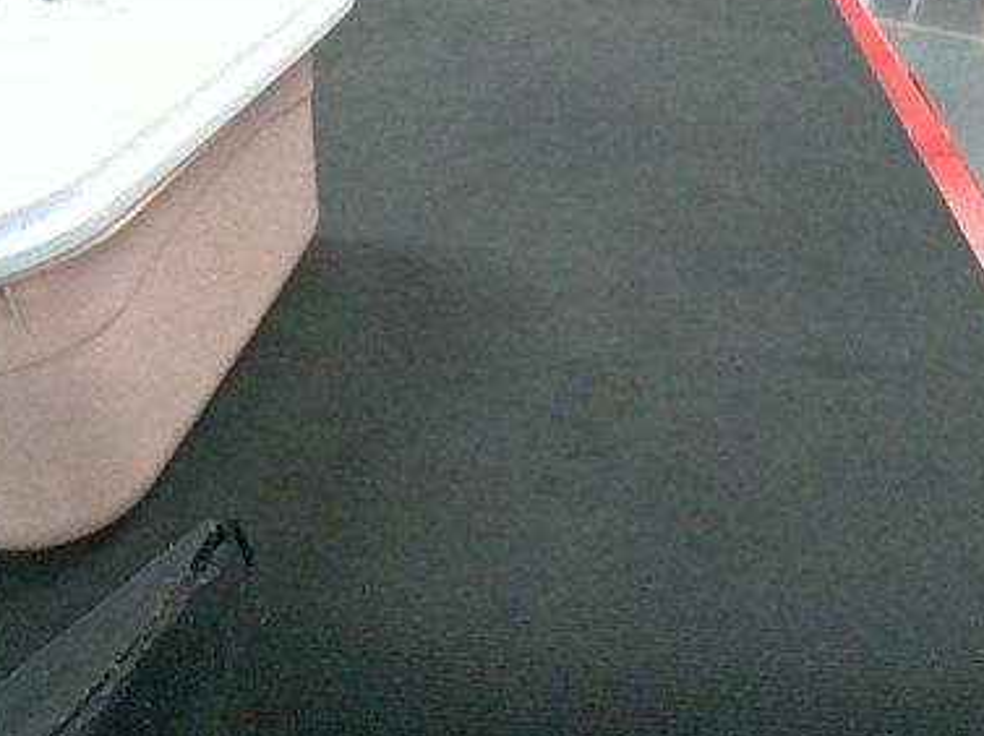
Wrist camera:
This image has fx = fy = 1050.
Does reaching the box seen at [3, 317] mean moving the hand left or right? Left.
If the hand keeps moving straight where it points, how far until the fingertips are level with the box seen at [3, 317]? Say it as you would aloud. Twenty centimetres.
